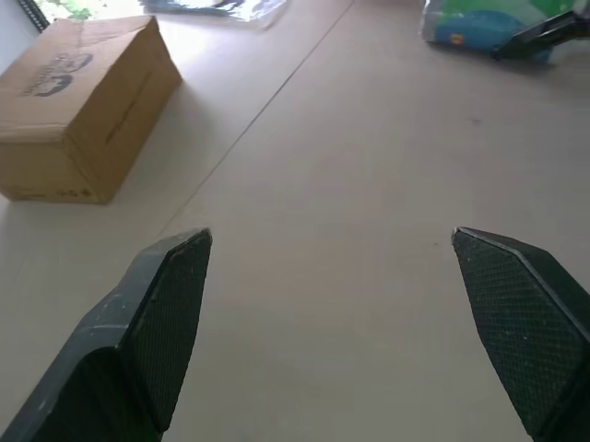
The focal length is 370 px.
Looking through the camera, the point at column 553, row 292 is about 64mm away.
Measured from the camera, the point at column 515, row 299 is 73mm away.
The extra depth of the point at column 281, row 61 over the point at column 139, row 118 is 67mm.
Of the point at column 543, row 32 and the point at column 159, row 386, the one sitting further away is the point at column 543, row 32.
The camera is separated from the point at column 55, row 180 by 327mm.
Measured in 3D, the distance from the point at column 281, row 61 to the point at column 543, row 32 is 270mm.
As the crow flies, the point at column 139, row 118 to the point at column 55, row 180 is 102mm.
